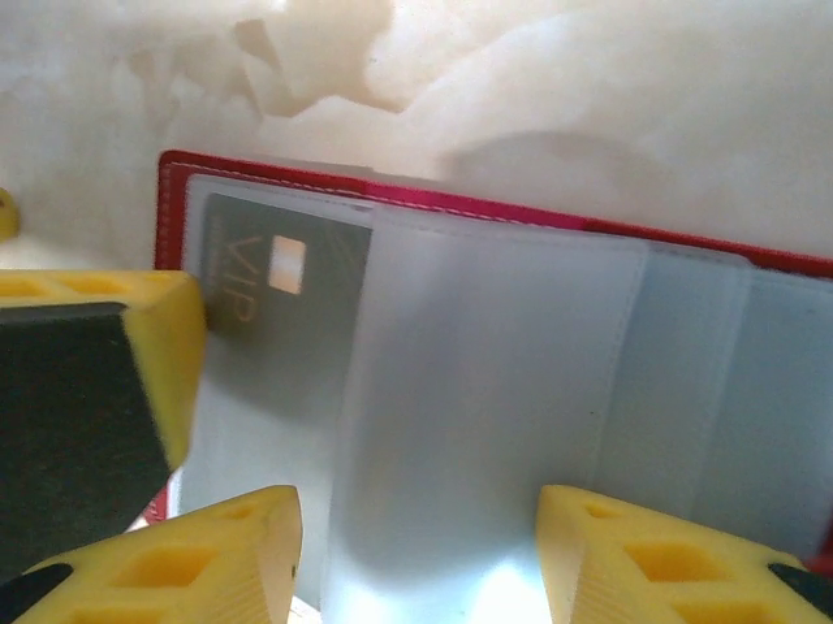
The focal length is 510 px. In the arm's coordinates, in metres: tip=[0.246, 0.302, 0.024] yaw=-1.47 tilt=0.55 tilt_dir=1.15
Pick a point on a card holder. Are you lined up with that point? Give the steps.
Card holder: at (702, 364)
Spot straight below the gripper: (421, 509)
Offset right in the picture: about 0.042 m
Offset up in the picture: about 0.030 m
Picture right, in the arm's axes = (cos(yaw), sin(yaw)) = (cos(-1.47), sin(-1.47)) = (0.101, -0.995)
Picture up, in the arm's axes = (-sin(yaw), cos(yaw)) = (0.995, 0.101)
Move = offset right * picture right + offset up * picture up = 0.042 * (0.101, -0.995) + 0.030 * (0.995, 0.101) = (0.034, -0.039) m
New position = tip + move = (0.246, 0.302) + (0.034, -0.039) = (0.280, 0.263) m
Distance to move = sqrt(0.034^2 + (-0.039)^2) = 0.052 m
Lined up (within 0.02 m)? 0.052 >= 0.02, so no
